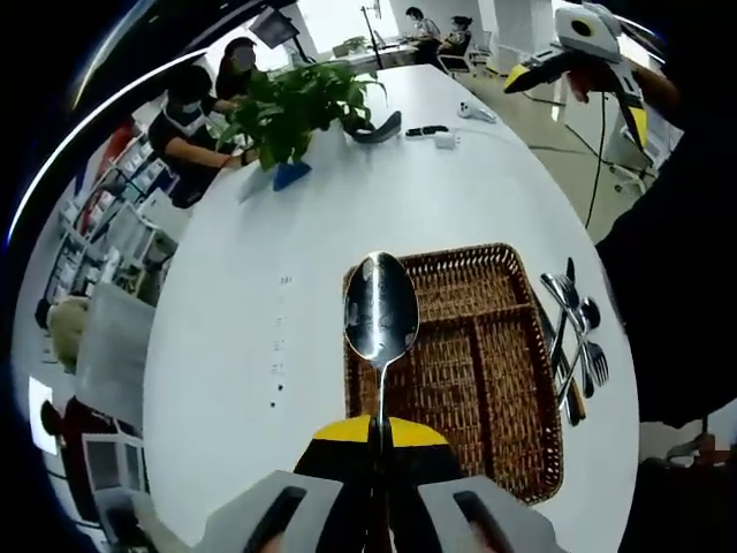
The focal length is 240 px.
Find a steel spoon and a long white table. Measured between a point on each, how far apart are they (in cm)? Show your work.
Steel spoon: pixel (381, 312), depth ≈ 13.7 cm
Long white table: pixel (242, 312), depth ≈ 44.4 cm
Gap across the image ≈ 29.0 cm
Depth gap = 44.4 - 13.7 = 30.7 cm
Distance = sqrt(gap across the image^2 + depth gap^2) = sqrt(29.0^2 + 30.7^2) = 42.2 cm
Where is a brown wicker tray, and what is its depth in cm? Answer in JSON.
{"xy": [484, 369], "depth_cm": 29.4}
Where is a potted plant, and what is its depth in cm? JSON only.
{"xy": [297, 106], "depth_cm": 35.7}
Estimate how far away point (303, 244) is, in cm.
47.4
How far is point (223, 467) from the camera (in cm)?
31.7
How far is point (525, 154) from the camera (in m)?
0.453
